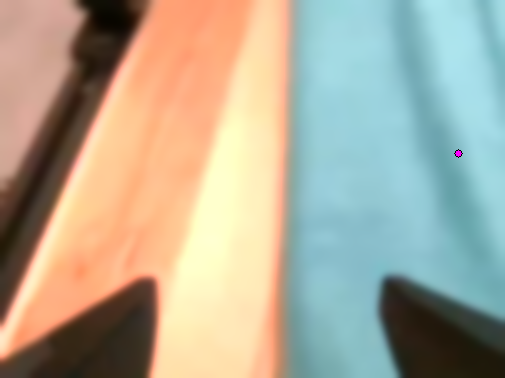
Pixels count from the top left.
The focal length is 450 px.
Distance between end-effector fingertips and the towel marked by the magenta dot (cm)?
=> 12.6 cm
